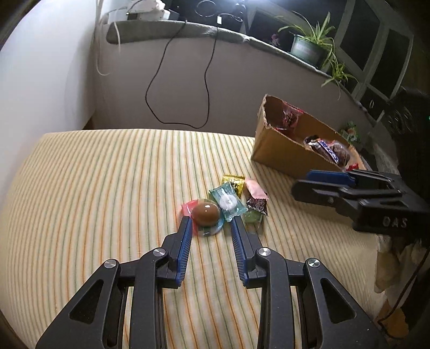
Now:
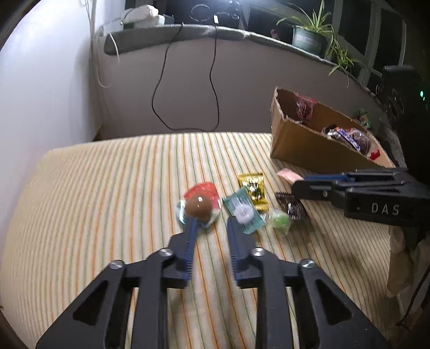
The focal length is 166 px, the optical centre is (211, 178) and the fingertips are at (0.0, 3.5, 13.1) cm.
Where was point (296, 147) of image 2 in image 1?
[275, 153]
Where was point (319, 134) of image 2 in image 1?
[298, 144]
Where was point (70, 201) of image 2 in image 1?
[64, 185]
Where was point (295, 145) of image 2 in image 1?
[274, 151]
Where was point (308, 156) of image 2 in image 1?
[286, 162]
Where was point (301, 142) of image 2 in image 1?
[280, 149]
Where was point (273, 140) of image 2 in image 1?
[255, 144]
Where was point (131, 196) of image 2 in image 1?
[122, 184]
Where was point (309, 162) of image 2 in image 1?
[286, 167]
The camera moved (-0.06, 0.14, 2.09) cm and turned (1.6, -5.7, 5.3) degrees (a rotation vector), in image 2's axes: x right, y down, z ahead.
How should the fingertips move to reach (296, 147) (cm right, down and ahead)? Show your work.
In image 1: (275, 153)
Lens distortion: too large to triangulate
Depth ≈ 19.0 cm
Right of the camera ≈ 10.9 cm
Down from the camera ≈ -3.9 cm
From the fingertips = (right, down, depth) - fingertips = (10.9, -3.9, 19.0) - (0.0, 3.5, 13.1) = (10.9, -7.4, 5.9) cm
If I closed now, would that point be between the fingertips? no
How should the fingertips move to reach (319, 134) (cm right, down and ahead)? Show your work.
In image 1: (298, 144)
Lens distortion: too large to triangulate
Depth ≈ 16.2 cm
Right of the camera ≈ 12.8 cm
Down from the camera ≈ -5.1 cm
From the fingertips = (right, down, depth) - fingertips = (12.8, -5.1, 16.2) - (0.0, 3.5, 13.1) = (12.8, -8.6, 3.1) cm
If I closed now, would that point be between the fingertips? no
